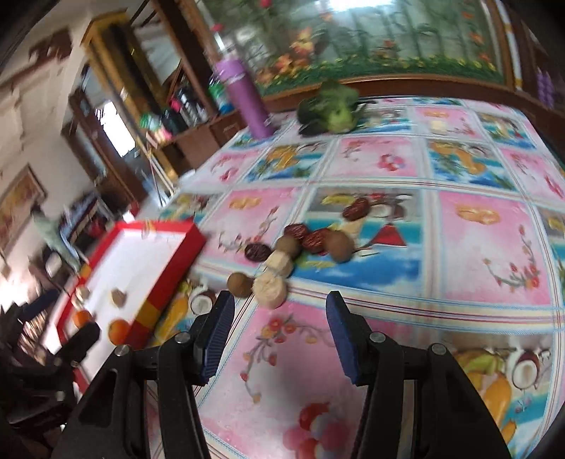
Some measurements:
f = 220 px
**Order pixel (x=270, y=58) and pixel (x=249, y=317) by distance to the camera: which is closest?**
pixel (x=249, y=317)

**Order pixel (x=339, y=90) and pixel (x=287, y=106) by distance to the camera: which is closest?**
pixel (x=339, y=90)

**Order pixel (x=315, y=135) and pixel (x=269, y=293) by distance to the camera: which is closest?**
pixel (x=269, y=293)

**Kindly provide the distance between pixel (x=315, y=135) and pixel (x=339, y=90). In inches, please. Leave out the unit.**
4.1

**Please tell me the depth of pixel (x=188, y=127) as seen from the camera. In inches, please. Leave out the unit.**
60.7

